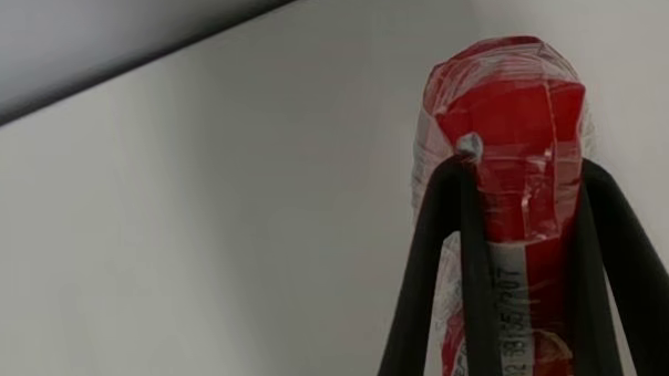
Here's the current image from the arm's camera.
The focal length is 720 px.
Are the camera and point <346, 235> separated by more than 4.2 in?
Yes
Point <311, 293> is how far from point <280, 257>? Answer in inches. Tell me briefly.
distance from point <280, 257> to point <311, 293> is roughly 0.7 in
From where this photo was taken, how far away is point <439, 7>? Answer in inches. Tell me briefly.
Measured from the camera, point <439, 7> is 10.2 in away.
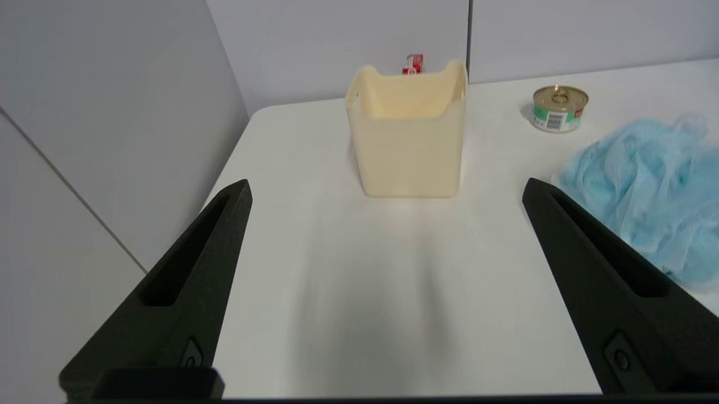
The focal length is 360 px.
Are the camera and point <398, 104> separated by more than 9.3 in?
Yes
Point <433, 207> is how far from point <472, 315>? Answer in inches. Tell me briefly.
distance from point <472, 315> to point <433, 207> is roughly 5.3 in
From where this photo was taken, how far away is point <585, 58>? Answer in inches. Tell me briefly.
Measured from the camera, point <585, 58> is 22.7 in away.
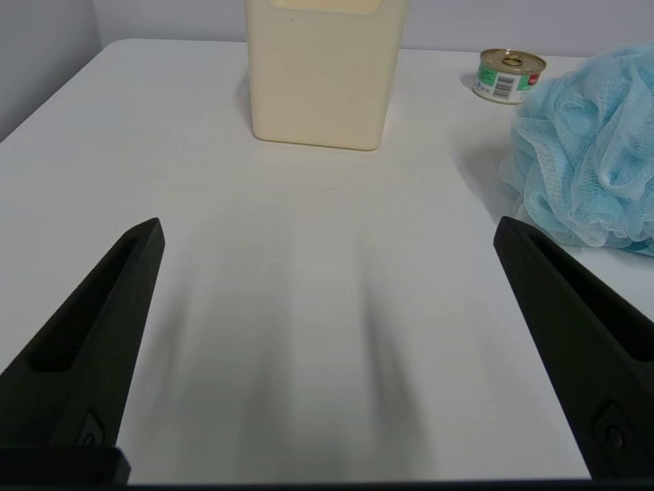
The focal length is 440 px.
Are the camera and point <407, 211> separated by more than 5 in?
Yes
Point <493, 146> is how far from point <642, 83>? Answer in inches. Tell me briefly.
distance from point <642, 83> to point <493, 146> is roughly 6.2 in
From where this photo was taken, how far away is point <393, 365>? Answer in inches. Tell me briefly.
Measured from the camera, point <393, 365> is 8.4 in away.
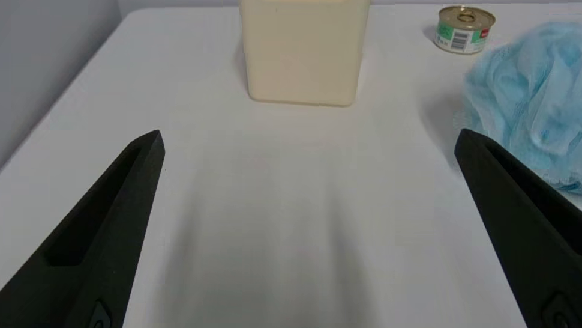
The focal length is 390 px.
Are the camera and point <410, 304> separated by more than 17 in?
No
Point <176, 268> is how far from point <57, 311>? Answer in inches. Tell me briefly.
distance from point <57, 311> to point <176, 268> is roughly 7.9 in
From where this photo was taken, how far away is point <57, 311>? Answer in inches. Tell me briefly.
Measured from the camera, point <57, 311> is 2.5 in away.
